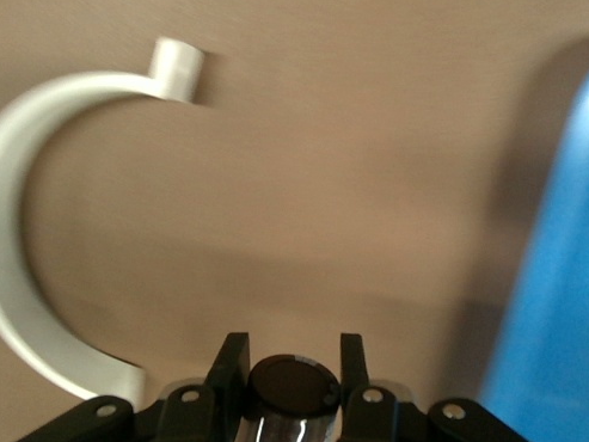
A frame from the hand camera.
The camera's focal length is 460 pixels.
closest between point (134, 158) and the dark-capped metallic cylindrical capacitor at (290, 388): The dark-capped metallic cylindrical capacitor at (290, 388).
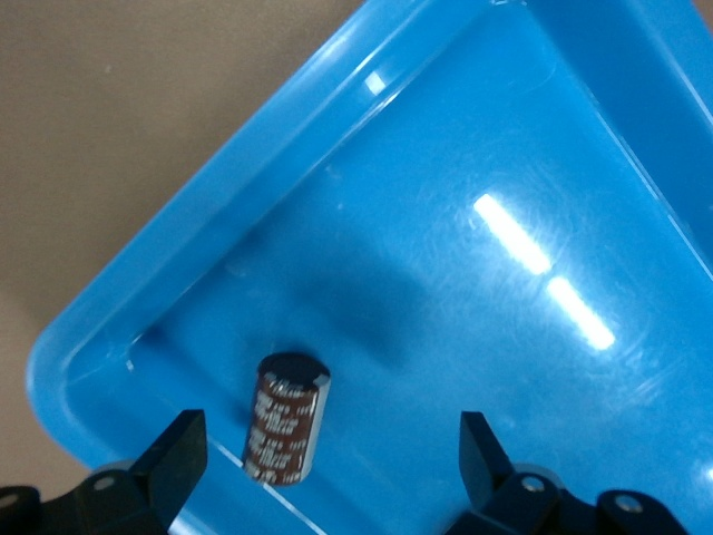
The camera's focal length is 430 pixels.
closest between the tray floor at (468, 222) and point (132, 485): Point (132, 485).
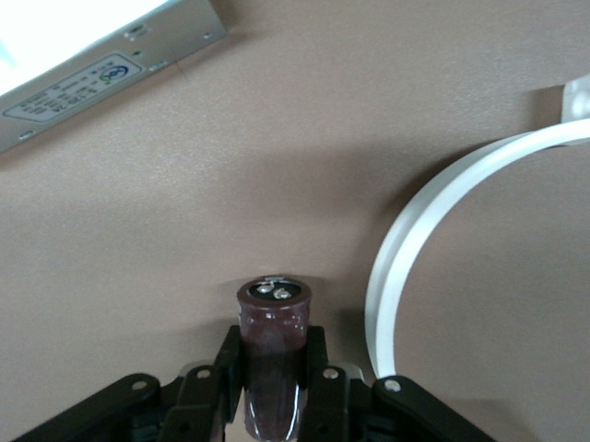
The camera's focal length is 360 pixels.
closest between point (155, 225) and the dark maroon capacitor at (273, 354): The dark maroon capacitor at (273, 354).
